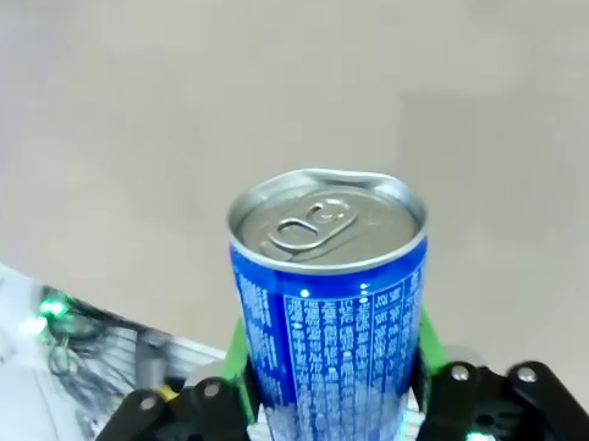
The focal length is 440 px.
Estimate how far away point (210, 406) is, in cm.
9.7
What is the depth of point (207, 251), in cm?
35.7
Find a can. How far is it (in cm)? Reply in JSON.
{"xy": [329, 252], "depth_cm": 9.9}
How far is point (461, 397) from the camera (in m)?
0.093
